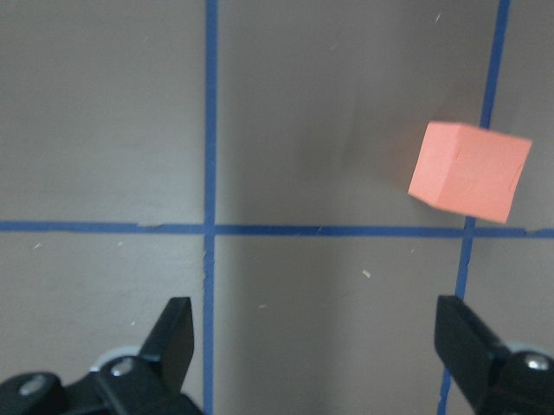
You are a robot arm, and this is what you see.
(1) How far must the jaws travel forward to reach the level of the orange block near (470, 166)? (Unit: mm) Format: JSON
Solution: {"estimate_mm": 159}
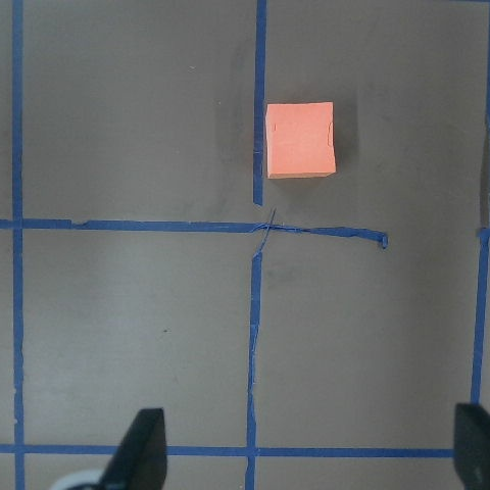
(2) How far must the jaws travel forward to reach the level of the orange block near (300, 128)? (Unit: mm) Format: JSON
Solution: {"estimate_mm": 283}
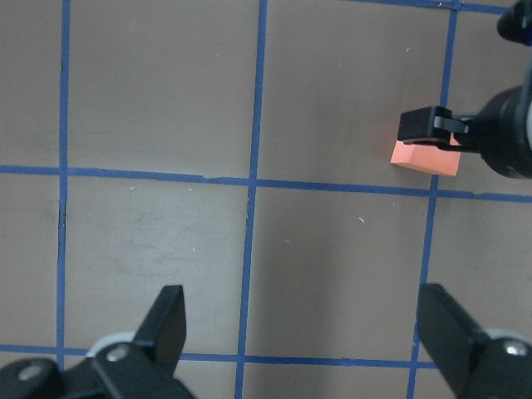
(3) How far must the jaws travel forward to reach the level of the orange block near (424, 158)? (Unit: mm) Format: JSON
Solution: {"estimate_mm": 303}
